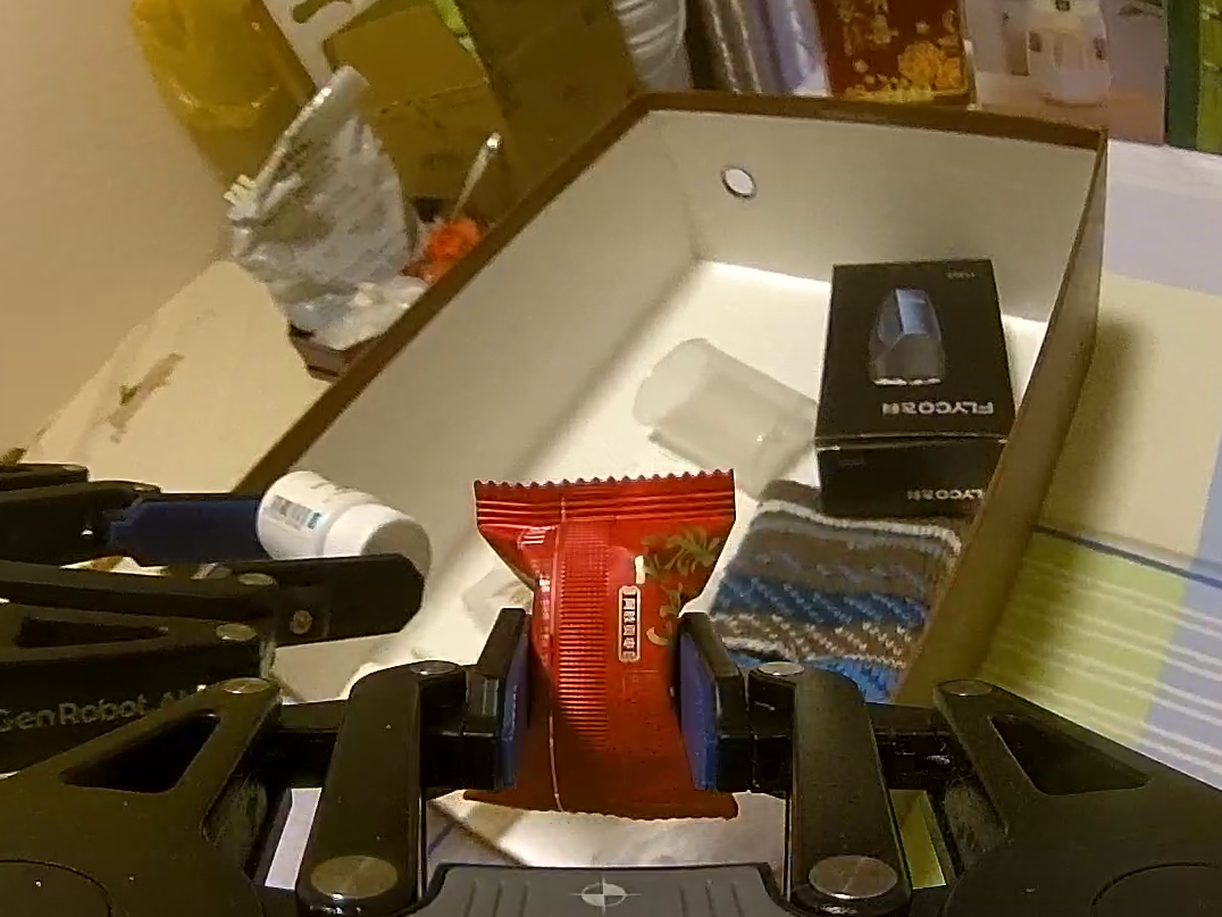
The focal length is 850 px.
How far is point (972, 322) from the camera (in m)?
0.331
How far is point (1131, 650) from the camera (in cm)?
26.1
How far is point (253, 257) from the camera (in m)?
1.018
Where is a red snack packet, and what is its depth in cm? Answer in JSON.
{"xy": [605, 620], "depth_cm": 12.7}
